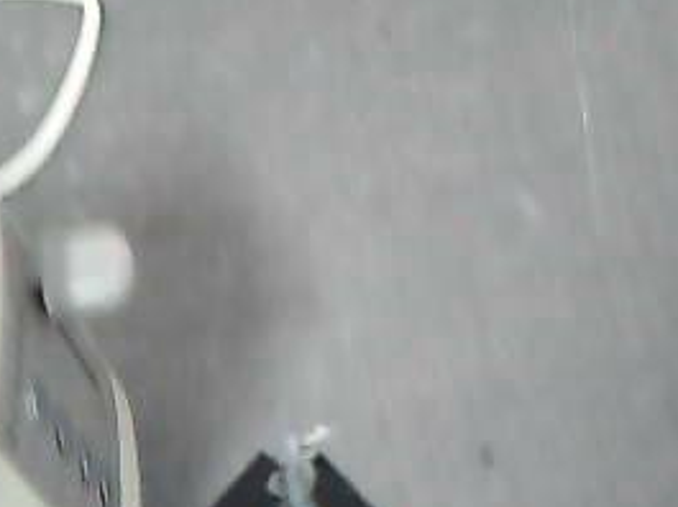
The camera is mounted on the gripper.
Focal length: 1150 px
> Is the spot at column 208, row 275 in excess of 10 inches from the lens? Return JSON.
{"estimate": true}
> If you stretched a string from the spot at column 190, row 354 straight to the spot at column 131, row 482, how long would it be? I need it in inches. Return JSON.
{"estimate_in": 3.2}
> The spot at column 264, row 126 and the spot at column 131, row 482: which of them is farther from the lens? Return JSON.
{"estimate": "spot at column 264, row 126"}
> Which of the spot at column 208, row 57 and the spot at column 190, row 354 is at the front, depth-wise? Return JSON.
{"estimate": "spot at column 190, row 354"}
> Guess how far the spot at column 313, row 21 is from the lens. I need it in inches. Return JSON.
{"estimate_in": 23.1}
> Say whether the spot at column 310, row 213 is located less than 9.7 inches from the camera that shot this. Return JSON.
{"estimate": false}
